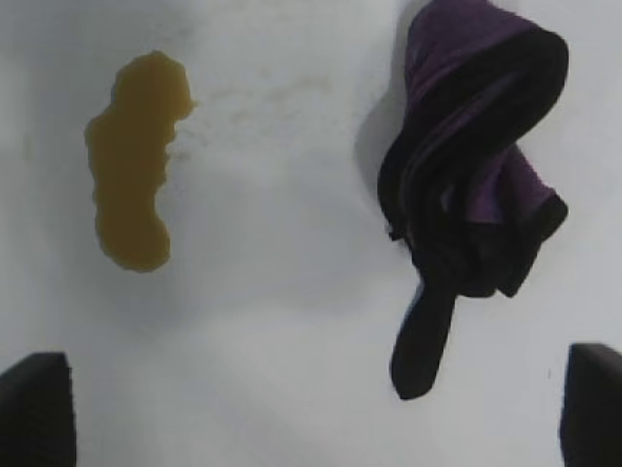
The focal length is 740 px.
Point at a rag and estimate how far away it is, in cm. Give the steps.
Position in the image: (465, 192)
Edges: (377, 193), (556, 193)
Apparent span = 556 − 377 = 179 px
Real span ≈ 5.7 cm
Depth = focal length × real span / apparent span = 740 × 5.7 / 179 = 23.6 cm
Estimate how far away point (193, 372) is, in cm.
29.5
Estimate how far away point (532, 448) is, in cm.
26.5
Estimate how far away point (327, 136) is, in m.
0.28
